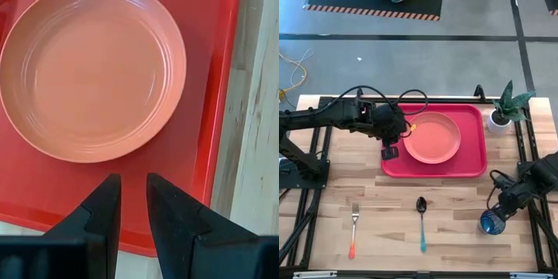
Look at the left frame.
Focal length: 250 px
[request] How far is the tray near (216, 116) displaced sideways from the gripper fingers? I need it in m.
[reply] Right: 0.118 metres.
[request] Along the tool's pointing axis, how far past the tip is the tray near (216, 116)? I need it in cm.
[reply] About 20.9 centimetres.
